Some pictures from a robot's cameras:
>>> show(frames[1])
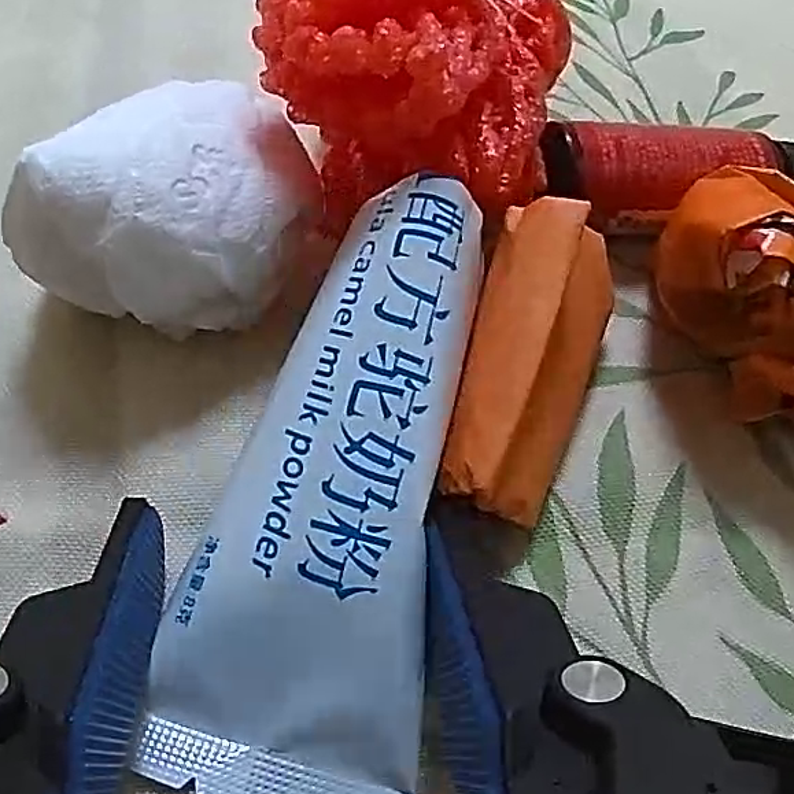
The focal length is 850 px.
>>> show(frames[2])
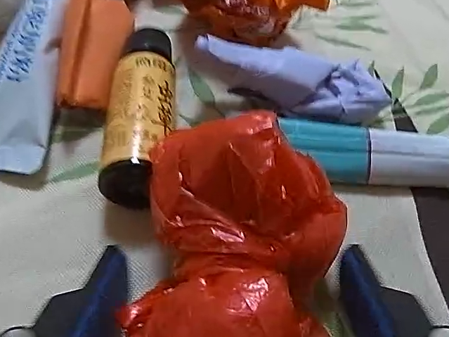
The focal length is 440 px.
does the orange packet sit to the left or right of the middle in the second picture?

Left.

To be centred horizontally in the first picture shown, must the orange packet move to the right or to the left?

Left.

